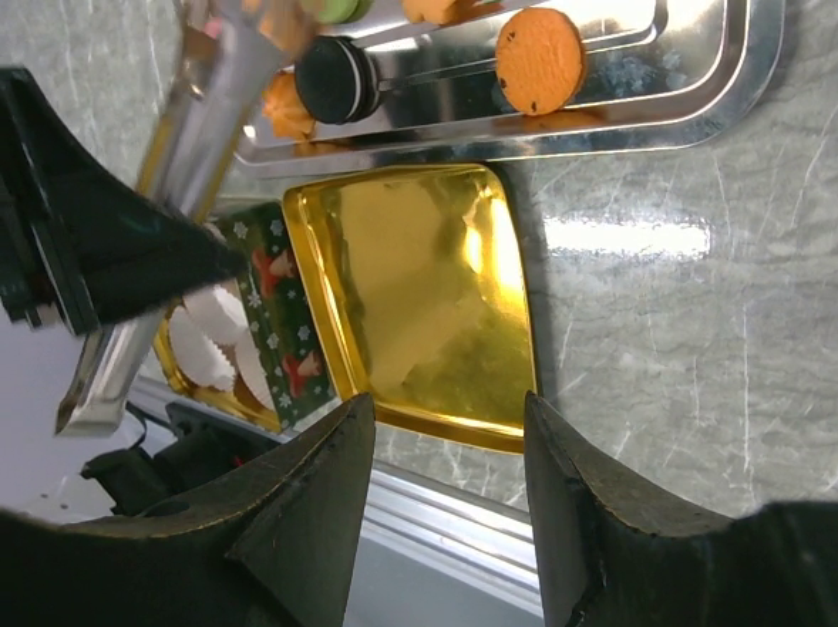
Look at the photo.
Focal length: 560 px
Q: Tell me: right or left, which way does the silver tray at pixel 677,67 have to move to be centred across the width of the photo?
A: left
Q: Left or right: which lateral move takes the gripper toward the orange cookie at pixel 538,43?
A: right
